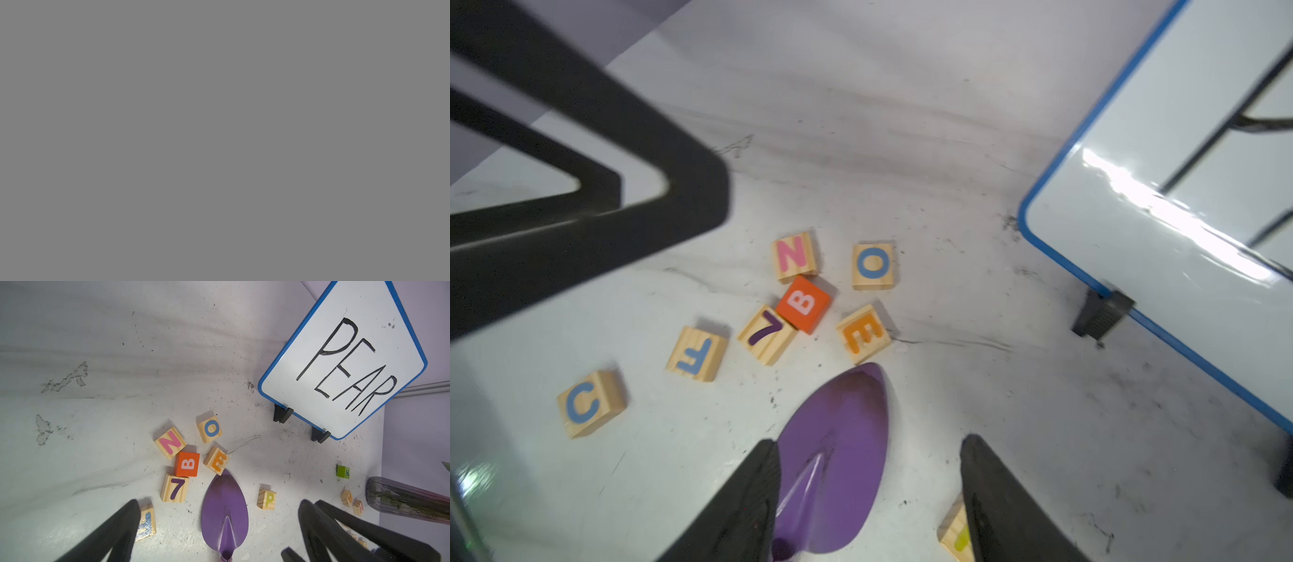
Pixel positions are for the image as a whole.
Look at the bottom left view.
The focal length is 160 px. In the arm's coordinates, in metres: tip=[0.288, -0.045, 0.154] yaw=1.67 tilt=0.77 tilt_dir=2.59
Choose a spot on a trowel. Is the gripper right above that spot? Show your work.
Trowel: pixel (224, 509)
Spot straight below the gripper: (169, 470)
Error right in the image ≈ 0.075 m
Error up in the image ≈ -0.057 m
Image right, in the arm's axes = (cos(yaw), sin(yaw)) = (cos(1.67), sin(1.67)) = (-0.099, 0.995)
Image up, in the arm's axes = (-sin(yaw), cos(yaw)) = (-0.995, -0.099)
Move = error right · image right + error up · image up = 0.075 · (-0.099, 0.995) + (-0.057) · (-0.995, -0.099) = (0.049, 0.080) m
New position = tip + move = (0.288, -0.045) + (0.049, 0.080) = (0.337, 0.035) m
Distance to move = √(0.049² + 0.080²) = 0.094 m
Lined up (within 0.02 m)? 0.094 ≥ 0.02, so no
